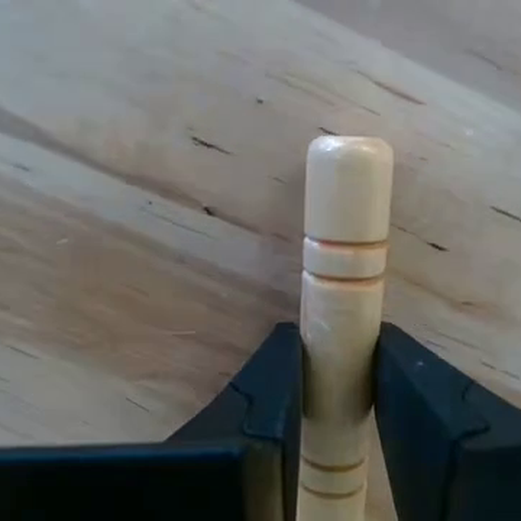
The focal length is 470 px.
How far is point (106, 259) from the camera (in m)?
0.089
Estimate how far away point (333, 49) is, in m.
0.084
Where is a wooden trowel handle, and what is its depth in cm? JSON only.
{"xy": [342, 261], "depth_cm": 8.4}
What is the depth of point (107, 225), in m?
0.088
